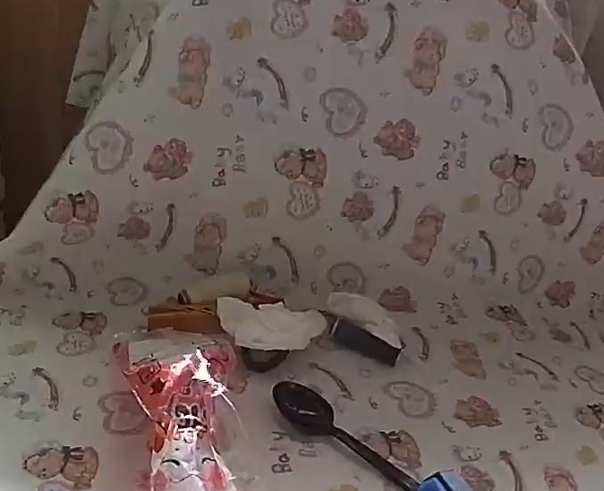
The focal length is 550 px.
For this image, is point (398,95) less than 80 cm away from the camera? yes
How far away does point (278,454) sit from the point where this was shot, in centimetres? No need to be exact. 27 cm or so.
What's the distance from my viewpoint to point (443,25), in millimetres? 362 mm from the camera.
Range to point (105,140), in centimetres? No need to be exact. The camera is 34 cm from point (105,140).
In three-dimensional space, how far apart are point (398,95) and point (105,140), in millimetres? approx 205 mm
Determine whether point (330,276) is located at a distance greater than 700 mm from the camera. no
